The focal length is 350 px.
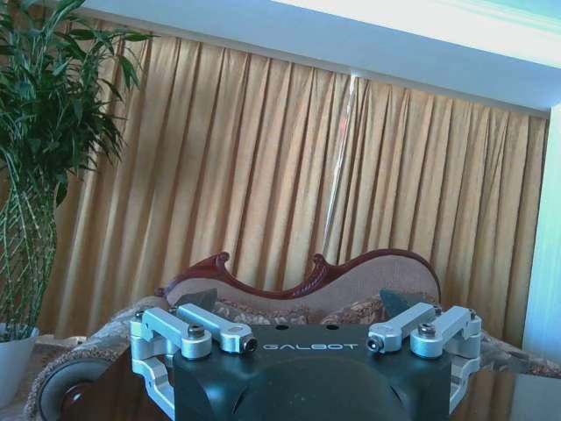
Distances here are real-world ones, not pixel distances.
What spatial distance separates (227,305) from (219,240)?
83.3 centimetres

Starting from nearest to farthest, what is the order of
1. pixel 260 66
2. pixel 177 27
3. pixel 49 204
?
pixel 49 204 < pixel 177 27 < pixel 260 66

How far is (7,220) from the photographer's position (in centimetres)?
169.3

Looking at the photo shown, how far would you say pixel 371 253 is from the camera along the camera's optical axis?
2148mm

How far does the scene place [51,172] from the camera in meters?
1.778

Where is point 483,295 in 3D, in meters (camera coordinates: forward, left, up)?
(2.793, -1.644, -0.652)

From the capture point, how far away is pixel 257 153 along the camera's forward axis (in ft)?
8.496

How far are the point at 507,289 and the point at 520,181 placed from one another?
90.1 cm

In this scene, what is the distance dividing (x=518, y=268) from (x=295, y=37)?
2.482 m

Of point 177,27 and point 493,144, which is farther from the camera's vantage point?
point 493,144

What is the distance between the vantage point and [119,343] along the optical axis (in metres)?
1.173

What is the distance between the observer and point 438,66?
220.1cm

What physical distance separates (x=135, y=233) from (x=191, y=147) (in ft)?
2.429

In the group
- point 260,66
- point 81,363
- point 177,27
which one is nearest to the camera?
point 81,363

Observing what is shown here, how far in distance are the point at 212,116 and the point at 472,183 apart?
84.36 inches

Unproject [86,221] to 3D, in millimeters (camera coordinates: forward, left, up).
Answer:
(2402, 1366, -44)

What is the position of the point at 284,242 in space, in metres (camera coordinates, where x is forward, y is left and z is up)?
(2.595, -0.021, -0.205)

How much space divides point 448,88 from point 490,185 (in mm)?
924

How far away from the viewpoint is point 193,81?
254.2 centimetres

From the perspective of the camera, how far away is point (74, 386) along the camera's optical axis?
1.057 m

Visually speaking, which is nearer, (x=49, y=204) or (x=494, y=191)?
(x=49, y=204)

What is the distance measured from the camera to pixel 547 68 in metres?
2.006

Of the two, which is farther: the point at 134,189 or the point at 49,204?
the point at 134,189
